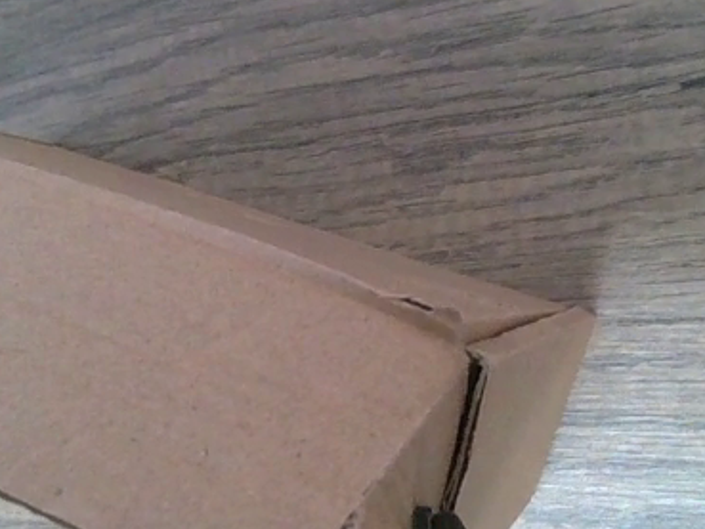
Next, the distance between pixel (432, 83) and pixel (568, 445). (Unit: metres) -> 0.098 m
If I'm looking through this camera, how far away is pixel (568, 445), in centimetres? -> 18.1 cm
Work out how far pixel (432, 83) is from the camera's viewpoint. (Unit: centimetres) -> 19.2 cm
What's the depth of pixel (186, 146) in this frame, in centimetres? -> 22.7 cm
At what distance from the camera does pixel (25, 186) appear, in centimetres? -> 11.8 cm
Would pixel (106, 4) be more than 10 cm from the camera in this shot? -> yes
